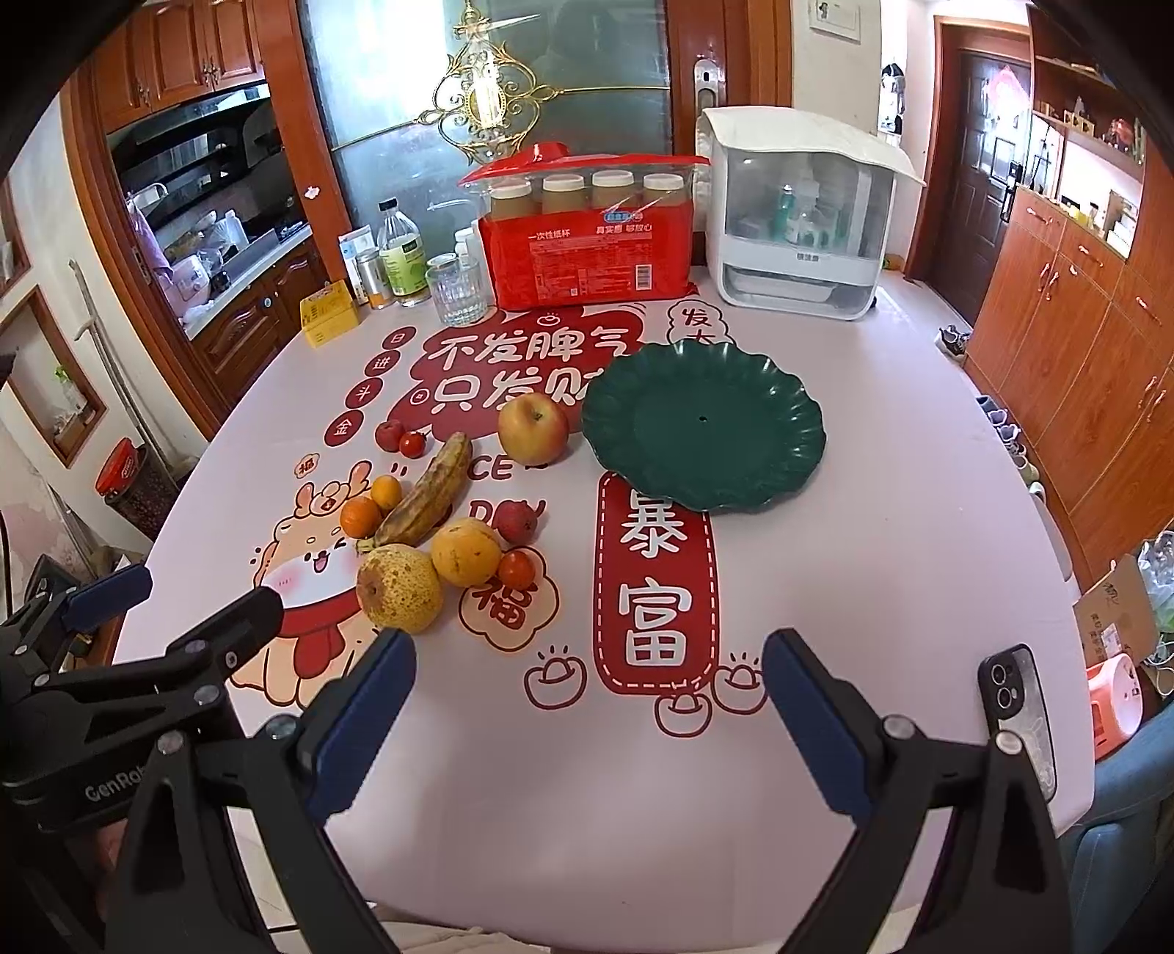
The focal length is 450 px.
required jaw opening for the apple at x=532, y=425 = 2.5 in
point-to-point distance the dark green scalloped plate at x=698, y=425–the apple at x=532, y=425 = 6.4 in
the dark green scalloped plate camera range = 16.9 in
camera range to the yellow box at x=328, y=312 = 24.8 in
